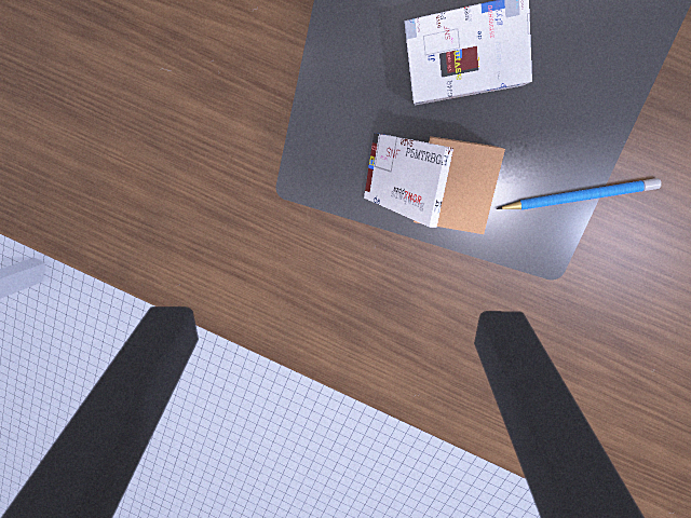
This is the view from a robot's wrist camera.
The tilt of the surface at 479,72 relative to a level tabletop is 0 deg.
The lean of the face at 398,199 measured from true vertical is 40 deg.
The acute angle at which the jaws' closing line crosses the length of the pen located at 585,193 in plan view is 12 deg.
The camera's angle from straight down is 20 deg.
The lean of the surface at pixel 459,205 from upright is 90 deg.
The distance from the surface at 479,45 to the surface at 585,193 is 15.8 centimetres.
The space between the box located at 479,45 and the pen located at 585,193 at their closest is 9.8 centimetres.
